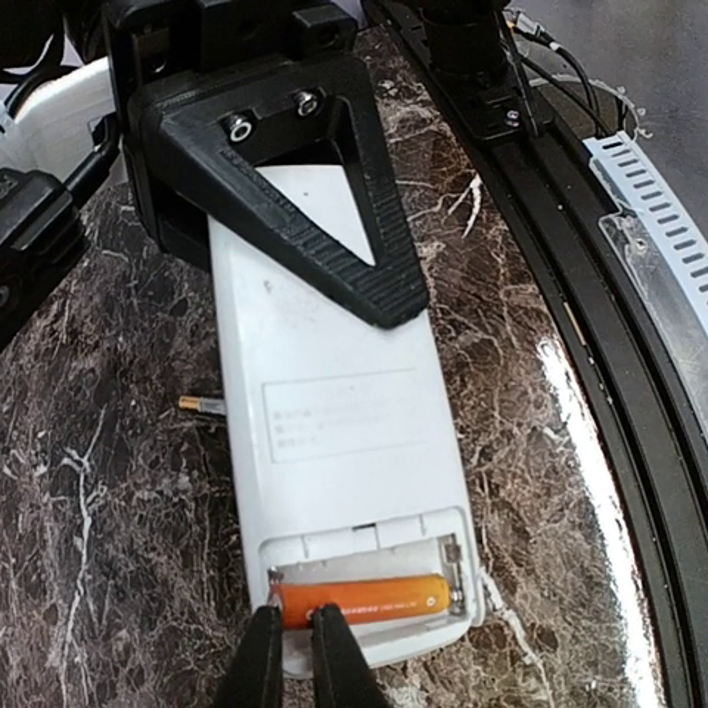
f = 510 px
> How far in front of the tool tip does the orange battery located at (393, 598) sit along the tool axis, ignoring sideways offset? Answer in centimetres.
0.9 centimetres along the approach axis.
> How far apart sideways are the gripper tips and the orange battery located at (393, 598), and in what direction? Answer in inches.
Just about 0.8 inches to the right.
